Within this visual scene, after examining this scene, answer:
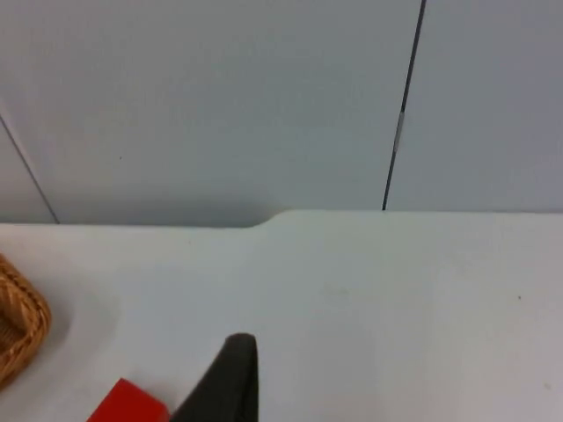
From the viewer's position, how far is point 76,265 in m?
0.60

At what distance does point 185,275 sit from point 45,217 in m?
0.22

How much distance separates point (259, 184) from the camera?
60.5 cm

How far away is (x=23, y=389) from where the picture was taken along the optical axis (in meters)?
0.51

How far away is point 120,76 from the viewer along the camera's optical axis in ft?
1.62

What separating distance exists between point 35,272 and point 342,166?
1.172 ft

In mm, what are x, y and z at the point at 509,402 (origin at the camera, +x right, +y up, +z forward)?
(206, -158, 487)

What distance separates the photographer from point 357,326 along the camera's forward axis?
54.1 cm

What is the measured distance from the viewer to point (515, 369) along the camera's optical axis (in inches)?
19.95

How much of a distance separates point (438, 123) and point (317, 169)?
13.4cm

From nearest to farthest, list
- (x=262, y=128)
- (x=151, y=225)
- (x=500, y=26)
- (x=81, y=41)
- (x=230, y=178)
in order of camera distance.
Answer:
(x=500, y=26), (x=81, y=41), (x=262, y=128), (x=230, y=178), (x=151, y=225)

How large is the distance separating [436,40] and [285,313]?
0.29 m

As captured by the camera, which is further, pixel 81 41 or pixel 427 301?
pixel 427 301

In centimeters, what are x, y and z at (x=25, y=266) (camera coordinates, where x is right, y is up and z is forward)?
(-28.5, -4.5, 60.4)

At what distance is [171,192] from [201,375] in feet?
0.72

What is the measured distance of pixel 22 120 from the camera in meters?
0.54

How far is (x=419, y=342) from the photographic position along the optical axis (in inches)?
20.75

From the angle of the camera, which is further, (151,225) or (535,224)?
(151,225)

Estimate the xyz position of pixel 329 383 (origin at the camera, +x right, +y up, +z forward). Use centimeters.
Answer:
(4.6, -14.8, 50.3)

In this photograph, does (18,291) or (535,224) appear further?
(535,224)

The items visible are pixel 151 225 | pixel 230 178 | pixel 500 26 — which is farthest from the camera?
pixel 151 225

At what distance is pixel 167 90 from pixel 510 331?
40.5 centimetres

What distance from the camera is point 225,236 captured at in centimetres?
62.3
